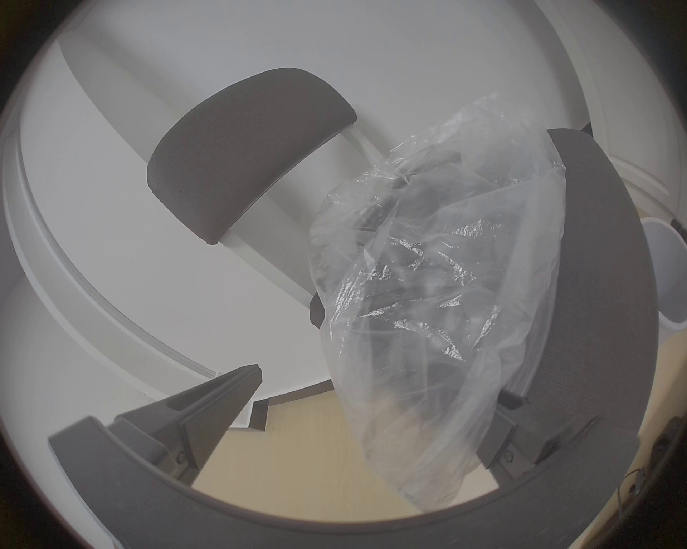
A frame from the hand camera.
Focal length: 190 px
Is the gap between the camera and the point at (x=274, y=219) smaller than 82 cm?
Yes.
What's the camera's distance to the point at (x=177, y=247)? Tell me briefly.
Roughly 28.8 cm.
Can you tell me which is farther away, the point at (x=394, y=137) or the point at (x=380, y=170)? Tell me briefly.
The more distant is the point at (x=394, y=137).
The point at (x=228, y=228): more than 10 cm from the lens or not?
Yes.
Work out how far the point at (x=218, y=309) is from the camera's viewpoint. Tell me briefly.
Its depth is about 39.1 cm.
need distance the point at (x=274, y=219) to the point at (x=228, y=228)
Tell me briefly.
Looks like 20.0 cm.
